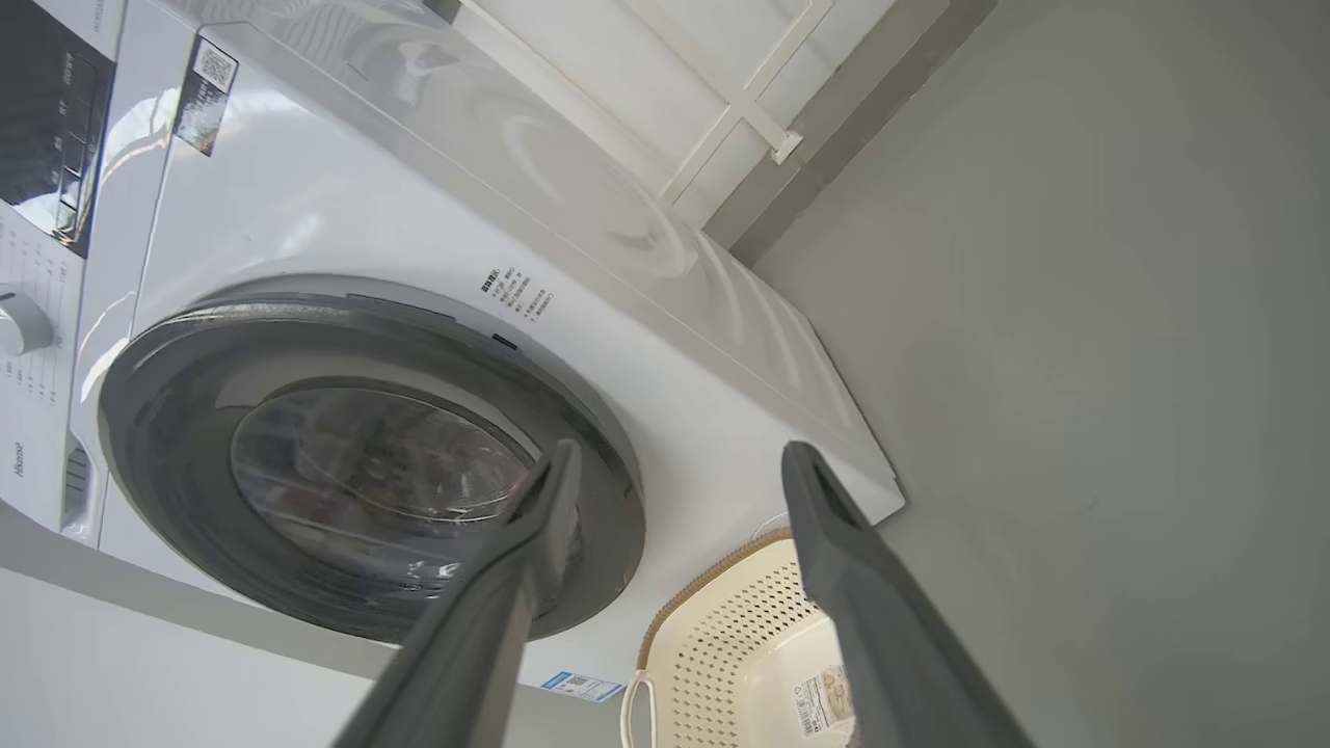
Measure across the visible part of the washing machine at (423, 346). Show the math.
Actual size ≈ 68.2 cm
Endpoints: (336, 630), (507, 74)
Size in pixels = √((507 - 336)² + (630 - 74)²) = 582 px
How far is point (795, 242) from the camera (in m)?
1.21
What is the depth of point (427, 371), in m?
0.40
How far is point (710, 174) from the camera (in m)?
1.32
